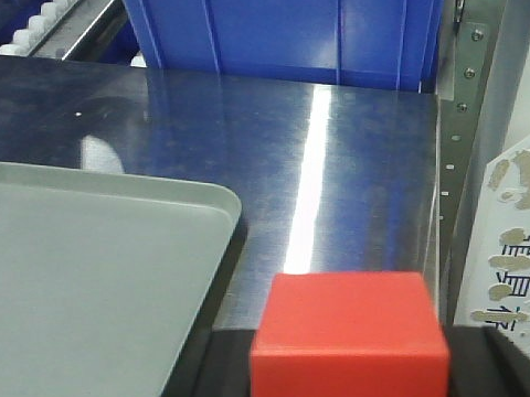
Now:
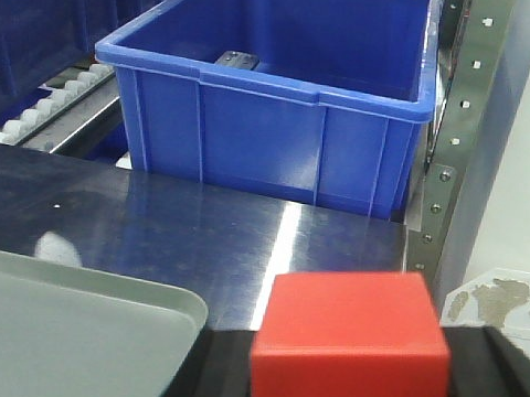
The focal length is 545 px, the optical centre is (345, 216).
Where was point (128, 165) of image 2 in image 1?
[143, 64]
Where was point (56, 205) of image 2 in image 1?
[78, 113]
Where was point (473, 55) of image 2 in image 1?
out of view
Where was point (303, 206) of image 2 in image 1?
[326, 87]
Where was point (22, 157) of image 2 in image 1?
[36, 67]
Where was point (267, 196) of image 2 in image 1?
[288, 81]
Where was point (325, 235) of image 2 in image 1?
[352, 115]
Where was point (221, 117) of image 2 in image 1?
out of view
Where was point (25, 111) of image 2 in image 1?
[31, 19]
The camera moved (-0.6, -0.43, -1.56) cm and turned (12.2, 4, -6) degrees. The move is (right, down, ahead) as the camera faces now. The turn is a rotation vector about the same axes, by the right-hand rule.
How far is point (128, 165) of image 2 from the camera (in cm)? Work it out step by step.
Match in image 1: (143, 64)
Lens distortion: small
Corrected for the turn = (143, 64) rotated by (-12.2, -4, 6) degrees = (119, 159)
Disparity in x = 119 − 128 = -9 px, too small to triangulate
Estimated depth ≈ 67.7 cm
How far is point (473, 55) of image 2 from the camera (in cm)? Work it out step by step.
Match in image 1: out of view, so can't triangulate
Estimated depth ≈ 64.9 cm
